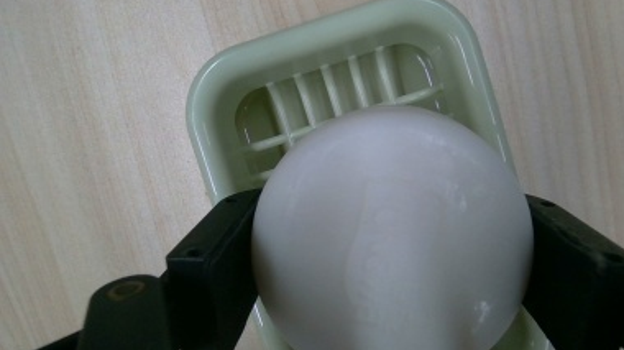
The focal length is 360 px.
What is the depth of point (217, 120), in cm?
10.1
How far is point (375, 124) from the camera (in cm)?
7.1
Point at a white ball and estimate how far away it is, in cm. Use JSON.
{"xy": [393, 235], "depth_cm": 6.9}
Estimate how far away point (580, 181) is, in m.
0.133
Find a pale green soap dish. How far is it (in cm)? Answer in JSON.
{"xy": [388, 53], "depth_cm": 11.7}
